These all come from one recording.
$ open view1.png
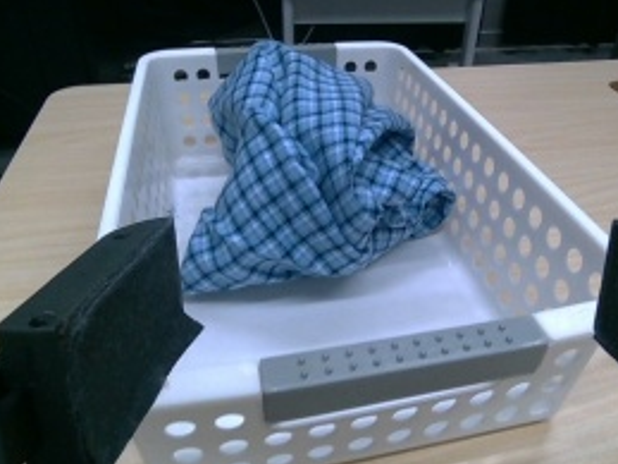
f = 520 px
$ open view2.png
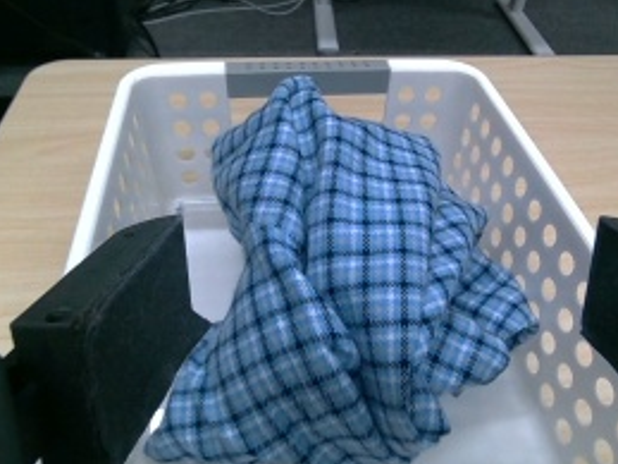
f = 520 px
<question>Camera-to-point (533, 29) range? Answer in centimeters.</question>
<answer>About 177.3 cm.</answer>
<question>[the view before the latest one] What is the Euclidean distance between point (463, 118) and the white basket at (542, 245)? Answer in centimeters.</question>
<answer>About 8.6 cm.</answer>
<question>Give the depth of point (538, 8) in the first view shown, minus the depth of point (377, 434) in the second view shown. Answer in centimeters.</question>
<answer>220.1 cm.</answer>
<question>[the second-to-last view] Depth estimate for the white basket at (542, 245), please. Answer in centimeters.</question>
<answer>About 20.6 cm.</answer>
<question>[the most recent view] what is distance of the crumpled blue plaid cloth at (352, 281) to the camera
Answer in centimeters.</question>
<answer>About 14.7 cm.</answer>
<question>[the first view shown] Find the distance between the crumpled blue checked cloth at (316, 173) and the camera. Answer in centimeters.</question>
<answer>About 22.0 cm.</answer>
